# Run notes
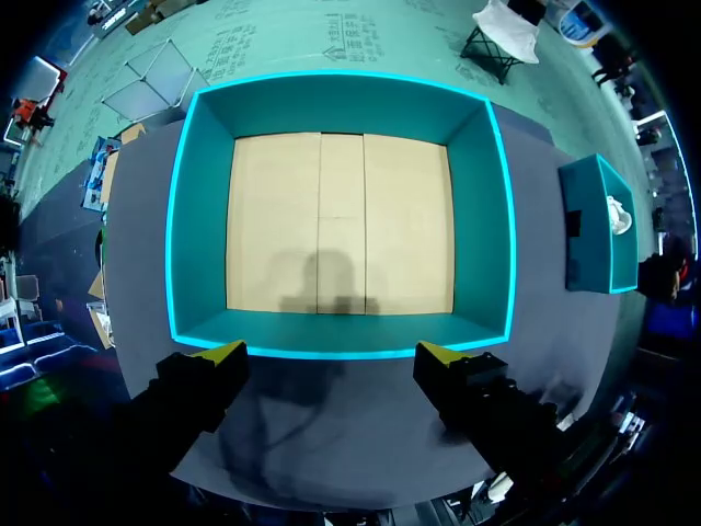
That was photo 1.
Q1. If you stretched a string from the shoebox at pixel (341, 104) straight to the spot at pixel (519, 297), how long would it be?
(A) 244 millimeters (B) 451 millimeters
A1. (B) 451 millimeters

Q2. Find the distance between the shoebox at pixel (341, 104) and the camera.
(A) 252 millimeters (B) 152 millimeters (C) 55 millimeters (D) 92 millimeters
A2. (A) 252 millimeters

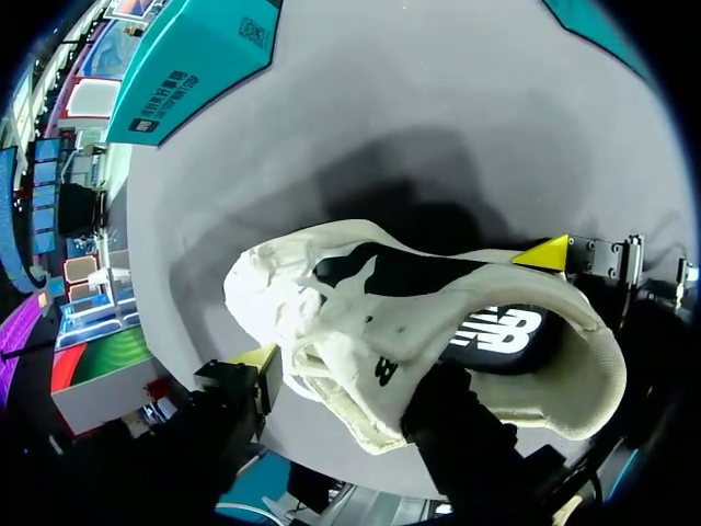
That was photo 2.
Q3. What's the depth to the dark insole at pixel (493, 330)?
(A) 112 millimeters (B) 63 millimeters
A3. (A) 112 millimeters

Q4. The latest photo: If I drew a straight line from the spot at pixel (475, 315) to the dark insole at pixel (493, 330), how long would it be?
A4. 16 millimeters.

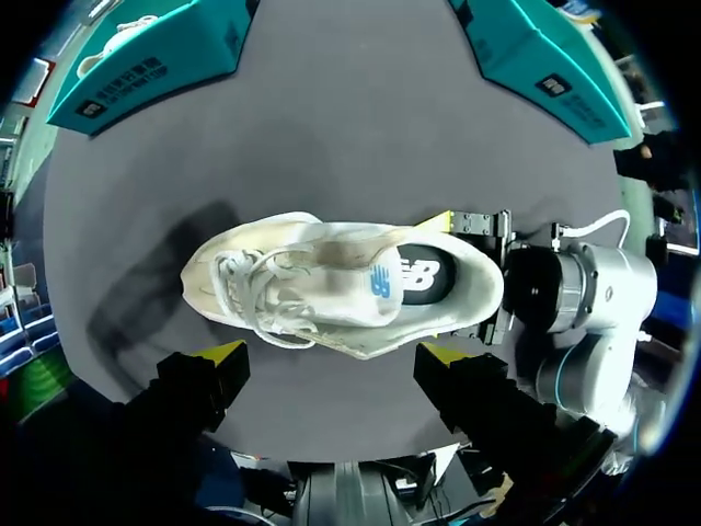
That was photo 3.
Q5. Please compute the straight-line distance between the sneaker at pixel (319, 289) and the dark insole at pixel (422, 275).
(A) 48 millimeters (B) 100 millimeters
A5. (B) 100 millimeters

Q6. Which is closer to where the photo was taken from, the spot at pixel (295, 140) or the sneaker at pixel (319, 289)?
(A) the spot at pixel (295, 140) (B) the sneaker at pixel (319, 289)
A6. (B) the sneaker at pixel (319, 289)

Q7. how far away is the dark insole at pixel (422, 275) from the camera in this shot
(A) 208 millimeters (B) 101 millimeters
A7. (A) 208 millimeters

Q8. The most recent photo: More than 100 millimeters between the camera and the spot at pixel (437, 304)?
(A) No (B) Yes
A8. (B) Yes

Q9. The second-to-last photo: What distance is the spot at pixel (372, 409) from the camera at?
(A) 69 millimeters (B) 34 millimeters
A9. (A) 69 millimeters

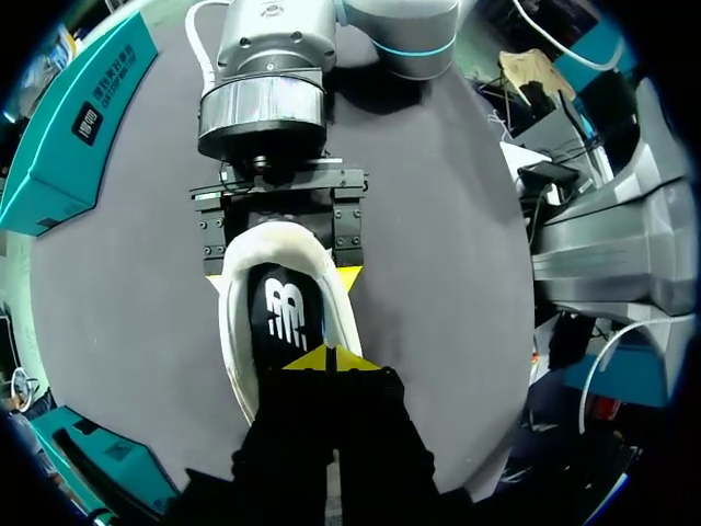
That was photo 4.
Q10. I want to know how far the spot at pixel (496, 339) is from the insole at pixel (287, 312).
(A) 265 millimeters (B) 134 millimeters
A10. (A) 265 millimeters

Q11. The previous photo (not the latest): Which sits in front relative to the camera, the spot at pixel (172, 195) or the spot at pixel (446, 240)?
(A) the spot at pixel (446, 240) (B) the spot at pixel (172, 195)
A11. (A) the spot at pixel (446, 240)

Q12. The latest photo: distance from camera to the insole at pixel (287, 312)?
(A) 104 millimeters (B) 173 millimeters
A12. (B) 173 millimeters

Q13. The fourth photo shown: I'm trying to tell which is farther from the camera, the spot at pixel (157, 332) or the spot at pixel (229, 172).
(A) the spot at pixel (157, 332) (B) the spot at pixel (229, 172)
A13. (A) the spot at pixel (157, 332)

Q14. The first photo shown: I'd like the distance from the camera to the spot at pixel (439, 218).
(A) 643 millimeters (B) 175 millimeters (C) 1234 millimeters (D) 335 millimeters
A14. (D) 335 millimeters

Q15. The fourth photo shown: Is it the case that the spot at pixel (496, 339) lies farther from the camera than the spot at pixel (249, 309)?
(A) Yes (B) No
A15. (A) Yes

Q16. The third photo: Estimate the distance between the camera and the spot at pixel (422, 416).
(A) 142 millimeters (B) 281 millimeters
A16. (B) 281 millimeters

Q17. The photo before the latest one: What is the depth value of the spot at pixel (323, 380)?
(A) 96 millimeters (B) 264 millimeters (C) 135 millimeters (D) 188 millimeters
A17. (B) 264 millimeters

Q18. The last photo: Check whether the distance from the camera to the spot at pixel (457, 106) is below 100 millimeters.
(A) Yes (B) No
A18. (B) No

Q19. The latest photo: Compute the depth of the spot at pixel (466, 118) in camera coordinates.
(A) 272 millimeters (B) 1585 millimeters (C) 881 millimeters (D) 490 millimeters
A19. (A) 272 millimeters

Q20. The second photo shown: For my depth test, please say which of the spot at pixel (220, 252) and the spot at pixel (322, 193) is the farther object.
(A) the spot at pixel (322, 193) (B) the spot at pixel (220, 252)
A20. (B) the spot at pixel (220, 252)

